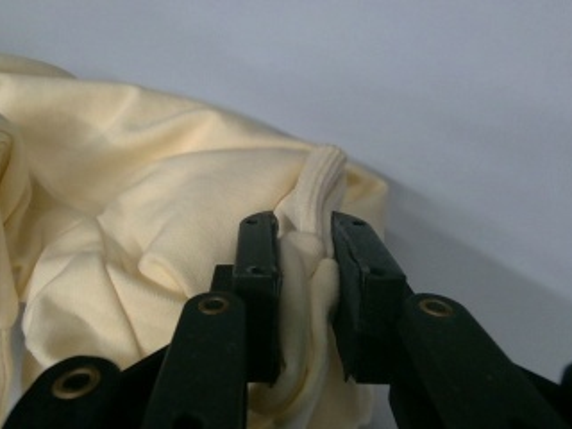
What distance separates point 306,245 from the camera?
0.318 feet

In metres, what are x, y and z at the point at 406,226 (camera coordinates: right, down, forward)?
(0.049, 0.005, 0.161)

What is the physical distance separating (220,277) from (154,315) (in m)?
0.04

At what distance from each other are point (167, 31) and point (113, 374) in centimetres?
24.2

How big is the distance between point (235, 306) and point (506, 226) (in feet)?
0.41

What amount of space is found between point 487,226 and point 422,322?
103 millimetres

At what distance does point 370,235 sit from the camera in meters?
0.09

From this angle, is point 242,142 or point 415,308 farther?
point 242,142

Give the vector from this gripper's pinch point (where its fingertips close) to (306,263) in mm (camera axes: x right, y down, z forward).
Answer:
(3, 5, -19)

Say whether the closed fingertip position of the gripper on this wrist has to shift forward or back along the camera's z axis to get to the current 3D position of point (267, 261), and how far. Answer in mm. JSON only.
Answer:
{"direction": "back", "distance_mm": 33}

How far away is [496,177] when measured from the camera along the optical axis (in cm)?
15.9

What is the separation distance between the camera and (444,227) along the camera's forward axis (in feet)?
0.51

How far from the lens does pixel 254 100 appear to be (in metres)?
0.20

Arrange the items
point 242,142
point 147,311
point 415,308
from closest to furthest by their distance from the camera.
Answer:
point 415,308, point 147,311, point 242,142

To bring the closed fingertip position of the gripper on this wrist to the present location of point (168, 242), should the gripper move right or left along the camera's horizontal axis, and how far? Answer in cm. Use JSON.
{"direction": "left", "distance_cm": 4.1}

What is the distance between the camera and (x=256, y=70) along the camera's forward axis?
8.37 inches

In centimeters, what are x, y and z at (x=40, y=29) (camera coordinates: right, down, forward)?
(-18.9, -14.2, 28.5)

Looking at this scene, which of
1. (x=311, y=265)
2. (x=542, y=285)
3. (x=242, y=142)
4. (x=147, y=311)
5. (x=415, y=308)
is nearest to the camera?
(x=415, y=308)

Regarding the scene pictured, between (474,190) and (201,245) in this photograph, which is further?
(474,190)

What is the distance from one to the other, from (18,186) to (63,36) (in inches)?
6.76

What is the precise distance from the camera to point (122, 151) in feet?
0.59

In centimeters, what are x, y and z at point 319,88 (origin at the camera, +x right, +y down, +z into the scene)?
(1.6, -6.4, 19.7)

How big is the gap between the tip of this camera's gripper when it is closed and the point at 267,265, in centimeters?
3.5

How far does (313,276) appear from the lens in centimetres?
9.2

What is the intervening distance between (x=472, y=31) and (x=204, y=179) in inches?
5.63

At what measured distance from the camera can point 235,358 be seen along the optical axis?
0.06 m
